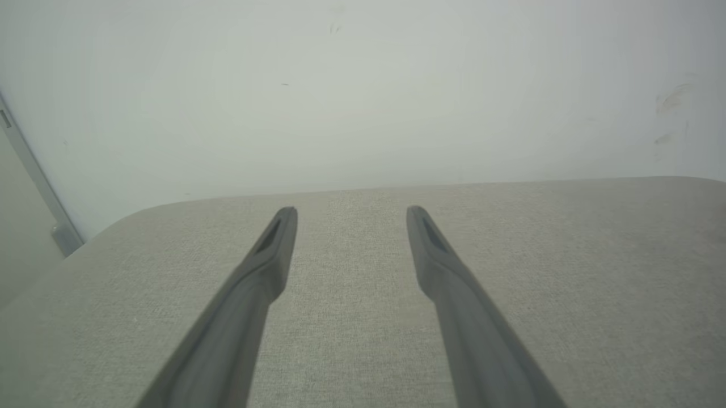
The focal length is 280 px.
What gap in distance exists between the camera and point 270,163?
2.013 ft

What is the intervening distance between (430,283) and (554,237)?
314mm

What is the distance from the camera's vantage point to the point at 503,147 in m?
0.61

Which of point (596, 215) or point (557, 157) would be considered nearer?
point (596, 215)

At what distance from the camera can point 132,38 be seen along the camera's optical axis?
497mm

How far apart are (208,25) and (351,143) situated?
344 millimetres

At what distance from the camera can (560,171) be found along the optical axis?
0.64 metres

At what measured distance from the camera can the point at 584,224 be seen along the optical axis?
337 millimetres

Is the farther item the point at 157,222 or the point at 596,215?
the point at 157,222

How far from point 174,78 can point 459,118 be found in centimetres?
58.1

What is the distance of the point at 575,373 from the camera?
18.9cm

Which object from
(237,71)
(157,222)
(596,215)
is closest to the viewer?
(596,215)

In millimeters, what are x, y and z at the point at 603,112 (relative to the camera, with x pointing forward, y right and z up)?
(581, 519, 177)

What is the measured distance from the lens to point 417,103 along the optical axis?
1.853ft

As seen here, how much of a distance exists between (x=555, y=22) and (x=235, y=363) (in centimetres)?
69.1

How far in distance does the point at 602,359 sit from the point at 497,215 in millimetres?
197

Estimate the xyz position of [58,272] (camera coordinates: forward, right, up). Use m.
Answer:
(0.322, -0.383, -0.099)

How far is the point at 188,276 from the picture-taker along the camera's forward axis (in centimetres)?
29.1

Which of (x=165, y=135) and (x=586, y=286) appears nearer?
(x=586, y=286)

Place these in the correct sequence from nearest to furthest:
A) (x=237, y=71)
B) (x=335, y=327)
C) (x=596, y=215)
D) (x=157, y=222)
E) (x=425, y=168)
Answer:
1. (x=335, y=327)
2. (x=596, y=215)
3. (x=157, y=222)
4. (x=237, y=71)
5. (x=425, y=168)

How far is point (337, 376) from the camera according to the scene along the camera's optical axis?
0.646 feet

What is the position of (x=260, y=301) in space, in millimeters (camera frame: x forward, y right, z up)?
(76, -29, -30)

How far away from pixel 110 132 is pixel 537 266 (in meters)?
0.82
